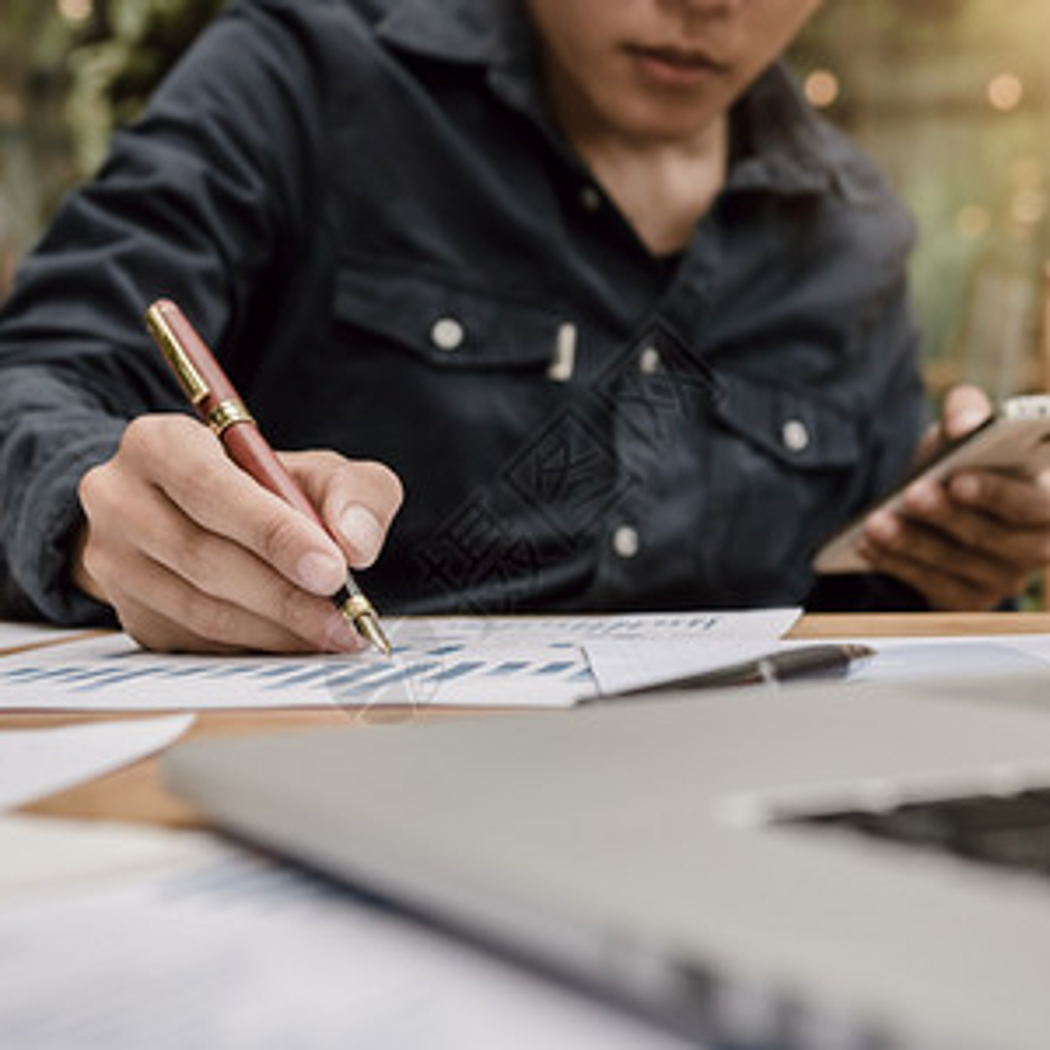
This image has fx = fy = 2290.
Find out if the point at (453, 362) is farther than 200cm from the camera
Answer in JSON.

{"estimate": false}

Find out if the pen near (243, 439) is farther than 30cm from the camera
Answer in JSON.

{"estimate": true}

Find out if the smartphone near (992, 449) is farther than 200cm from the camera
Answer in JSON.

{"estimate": false}

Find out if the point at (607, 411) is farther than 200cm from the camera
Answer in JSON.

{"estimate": false}

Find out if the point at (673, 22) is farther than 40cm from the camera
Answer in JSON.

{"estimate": true}

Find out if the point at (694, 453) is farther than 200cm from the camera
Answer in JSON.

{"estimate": false}

